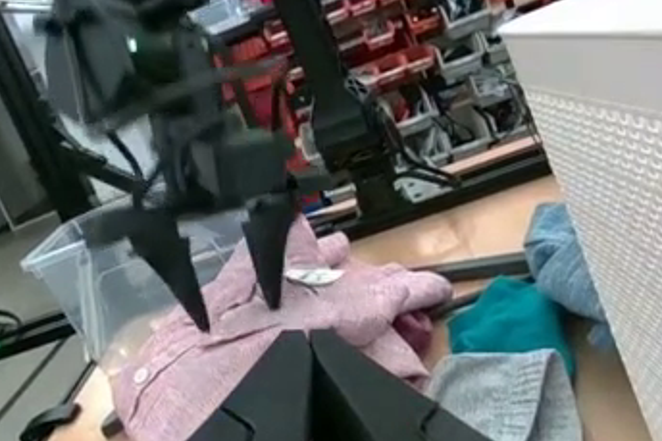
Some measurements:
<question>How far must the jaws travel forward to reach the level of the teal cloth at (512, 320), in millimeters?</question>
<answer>279</answer>
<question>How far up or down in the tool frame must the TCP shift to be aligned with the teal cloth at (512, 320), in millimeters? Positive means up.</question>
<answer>-138</answer>
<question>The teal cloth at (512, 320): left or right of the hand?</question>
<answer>right</answer>
